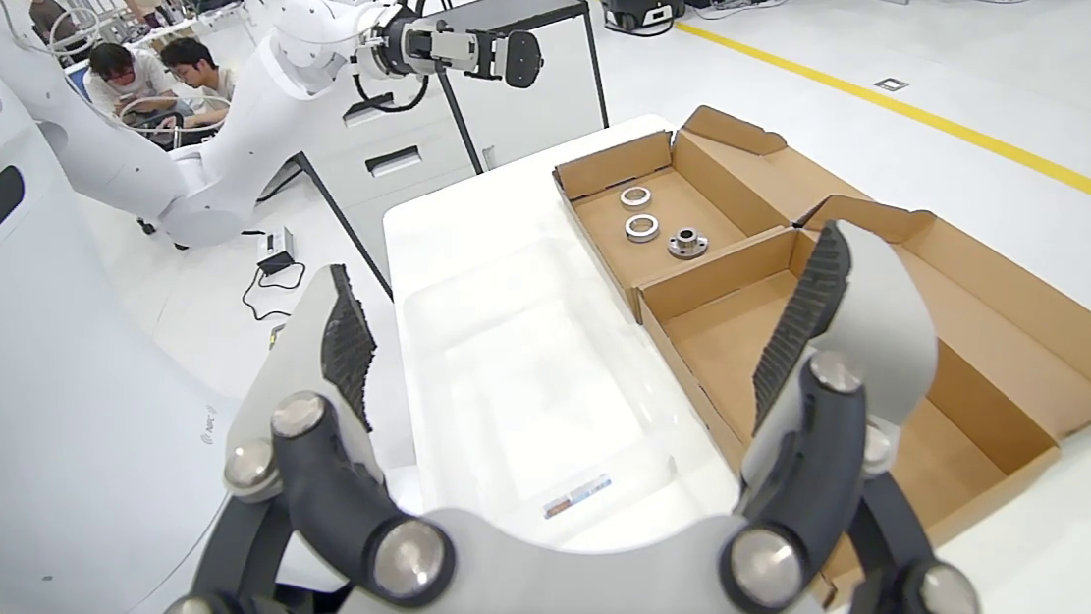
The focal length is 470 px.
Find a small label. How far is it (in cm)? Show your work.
Position in the image: (588, 490)
Endpoints: (544, 513), (610, 479)
Size in pixels = √((610 − 544)² + (513 − 479)²) = 74 px
Actual size ≈ 6.8 cm
Distance = focal length × actual size / size in pixels = 470 × 6.8 / 74 = 43.2 cm
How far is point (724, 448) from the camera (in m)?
0.42
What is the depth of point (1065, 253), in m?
1.43
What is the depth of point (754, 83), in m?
2.71
